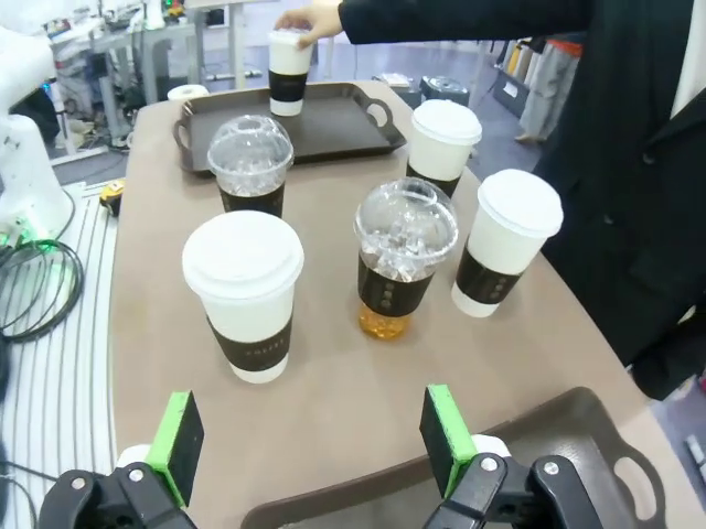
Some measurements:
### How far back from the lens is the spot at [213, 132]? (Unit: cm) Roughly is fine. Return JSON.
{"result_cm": 68}

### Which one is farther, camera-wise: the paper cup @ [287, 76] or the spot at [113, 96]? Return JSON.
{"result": "spot at [113, 96]"}

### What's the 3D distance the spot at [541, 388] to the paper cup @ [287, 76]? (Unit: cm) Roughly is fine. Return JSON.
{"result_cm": 65}

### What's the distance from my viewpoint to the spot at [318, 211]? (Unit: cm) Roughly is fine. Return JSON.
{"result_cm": 57}

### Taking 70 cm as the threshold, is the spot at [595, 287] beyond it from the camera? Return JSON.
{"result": false}

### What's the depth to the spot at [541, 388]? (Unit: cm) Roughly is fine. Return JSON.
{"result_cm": 41}

